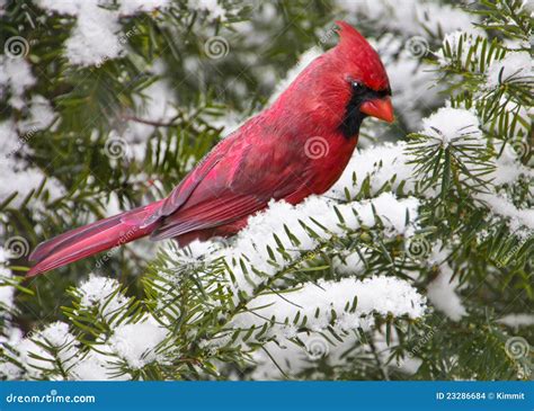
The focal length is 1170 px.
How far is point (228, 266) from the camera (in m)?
0.50
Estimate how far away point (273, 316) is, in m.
0.51
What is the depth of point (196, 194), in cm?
58.4
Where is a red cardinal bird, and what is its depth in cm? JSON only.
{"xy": [255, 160], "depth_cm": 59.2}
